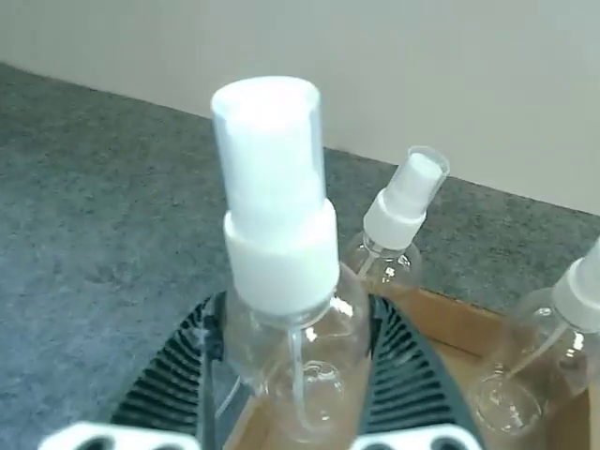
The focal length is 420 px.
Prompt: distance from camera to the spot at pixel 254,51, in mm? Number only.
Response: 365

Prompt: Depth check: which is nearer the camera, the spot at pixel 566,345 or the spot at pixel 440,29?
Response: spot at pixel 566,345

Prompt: the spot at pixel 538,49 vs the spot at pixel 376,313, which is further away
Response: spot at pixel 538,49

Prompt: Tell me the distance from the camera to the spot at pixel 174,417. (Unit: mm) Number only.
Response: 81

